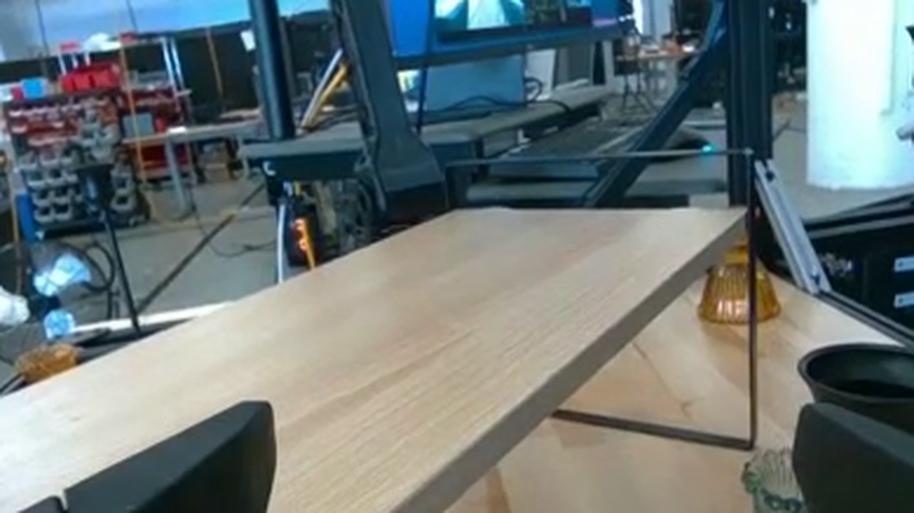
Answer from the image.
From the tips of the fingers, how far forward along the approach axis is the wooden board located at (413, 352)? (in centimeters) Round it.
The wooden board located at (413, 352): 15 centimeters.
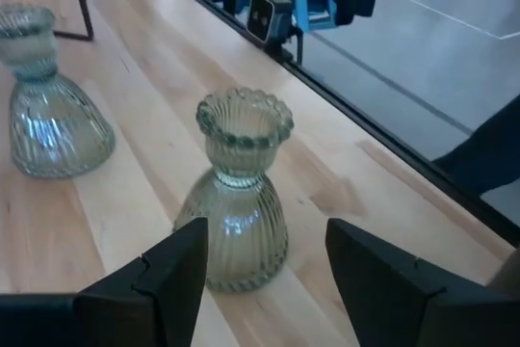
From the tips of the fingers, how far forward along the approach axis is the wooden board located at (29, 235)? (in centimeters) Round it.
The wooden board located at (29, 235): 6 centimeters.
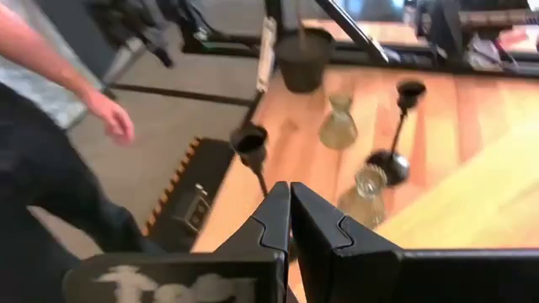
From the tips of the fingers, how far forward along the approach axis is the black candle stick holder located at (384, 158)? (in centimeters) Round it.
The black candle stick holder located at (384, 158): 31 centimeters.
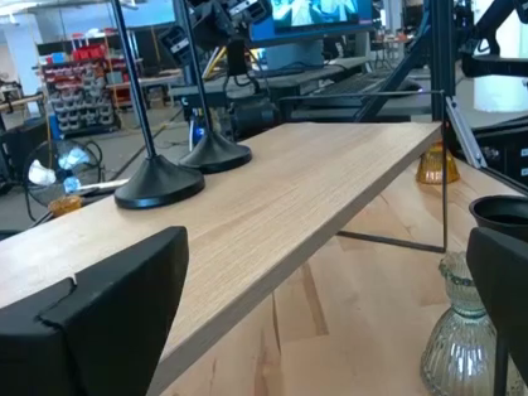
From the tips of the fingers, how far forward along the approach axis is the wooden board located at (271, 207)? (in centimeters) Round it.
The wooden board located at (271, 207): 14 centimeters.
